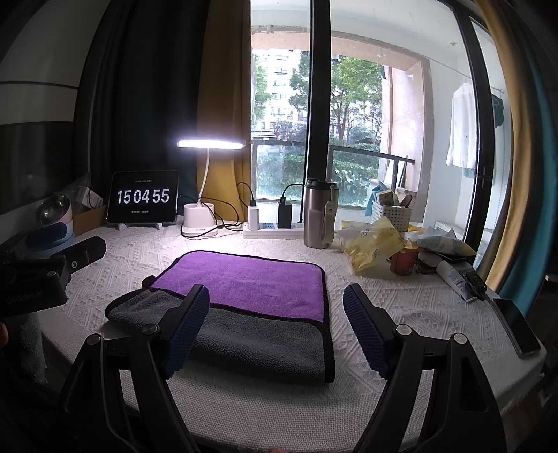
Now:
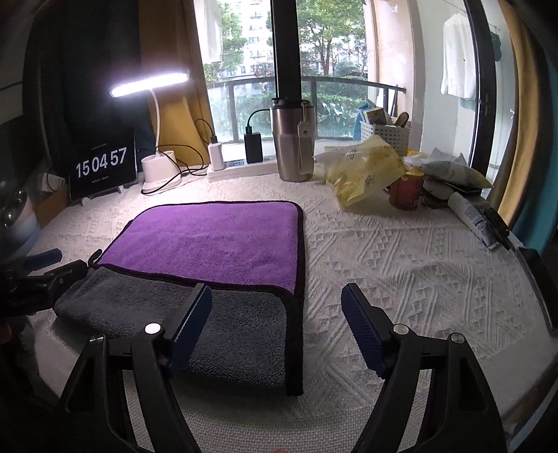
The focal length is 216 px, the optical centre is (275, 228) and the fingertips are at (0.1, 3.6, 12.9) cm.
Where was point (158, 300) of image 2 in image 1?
[222, 322]
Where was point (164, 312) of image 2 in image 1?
[228, 331]
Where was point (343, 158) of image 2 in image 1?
[358, 234]
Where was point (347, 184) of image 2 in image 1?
[359, 254]
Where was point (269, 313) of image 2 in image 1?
[309, 335]
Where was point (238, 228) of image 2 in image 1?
[277, 280]
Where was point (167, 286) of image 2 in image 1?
[229, 313]
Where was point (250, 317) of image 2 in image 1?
[296, 337]
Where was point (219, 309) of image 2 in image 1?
[273, 331]
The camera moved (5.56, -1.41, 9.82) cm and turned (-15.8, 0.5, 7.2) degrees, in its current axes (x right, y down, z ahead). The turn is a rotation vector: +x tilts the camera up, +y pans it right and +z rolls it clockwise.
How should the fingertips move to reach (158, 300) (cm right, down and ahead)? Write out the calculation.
In image 1: (222, 322)
Lens distortion: too large to triangulate
Estimated depth ≈ 18.3 cm
Right of the camera ≈ -11.6 cm
Down from the camera ≈ 7.2 cm
From the fingertips = (right, down, depth) - fingertips = (-11.6, 7.2, 18.3) - (0.1, 3.6, 12.9) = (-11.7, 3.6, 5.4) cm
Would the fingertips close on that exact spot? no
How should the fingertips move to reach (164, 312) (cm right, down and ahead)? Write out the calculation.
In image 1: (228, 331)
Lens distortion: too large to triangulate
Estimated depth ≈ 17.0 cm
Right of the camera ≈ -10.4 cm
Down from the camera ≈ 7.9 cm
From the fingertips = (right, down, depth) - fingertips = (-10.4, 7.9, 17.0) - (0.1, 3.6, 12.9) = (-10.5, 4.3, 4.1) cm
Would the fingertips close on that exact spot? no
